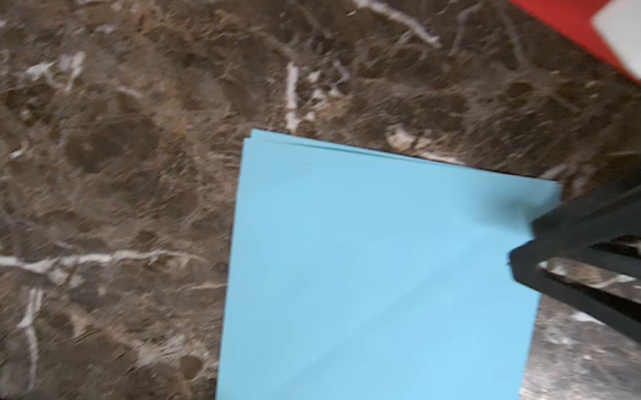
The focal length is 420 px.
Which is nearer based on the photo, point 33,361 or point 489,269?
point 489,269

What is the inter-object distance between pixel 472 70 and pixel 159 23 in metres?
0.199

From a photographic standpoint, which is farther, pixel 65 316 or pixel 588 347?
pixel 65 316

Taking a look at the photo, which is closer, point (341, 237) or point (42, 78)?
point (341, 237)

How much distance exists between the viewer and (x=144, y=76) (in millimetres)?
280

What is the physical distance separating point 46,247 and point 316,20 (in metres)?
0.234

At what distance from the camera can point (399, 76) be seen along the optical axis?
0.813 feet

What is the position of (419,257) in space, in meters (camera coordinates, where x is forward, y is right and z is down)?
(0.251, 0.061, 0.033)

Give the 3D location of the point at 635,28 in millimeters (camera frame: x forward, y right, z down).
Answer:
(163, 130, -66)

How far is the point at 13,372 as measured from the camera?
31.6 cm

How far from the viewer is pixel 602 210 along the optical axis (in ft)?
0.577

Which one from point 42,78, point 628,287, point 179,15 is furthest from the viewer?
point 42,78

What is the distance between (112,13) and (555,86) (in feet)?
0.915

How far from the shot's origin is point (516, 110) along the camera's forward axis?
9.27 inches

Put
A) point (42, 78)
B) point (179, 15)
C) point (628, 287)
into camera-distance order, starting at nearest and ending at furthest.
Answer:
point (628, 287), point (179, 15), point (42, 78)

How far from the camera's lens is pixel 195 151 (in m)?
0.277

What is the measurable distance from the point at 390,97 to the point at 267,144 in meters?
0.081

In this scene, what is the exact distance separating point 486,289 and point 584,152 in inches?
3.66

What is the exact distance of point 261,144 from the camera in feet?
0.877

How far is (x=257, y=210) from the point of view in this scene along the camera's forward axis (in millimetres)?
271

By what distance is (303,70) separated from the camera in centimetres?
25.9

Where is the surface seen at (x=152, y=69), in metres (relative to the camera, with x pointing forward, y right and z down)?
(0.279, -0.108, -0.079)

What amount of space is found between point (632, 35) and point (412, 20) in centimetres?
11.5
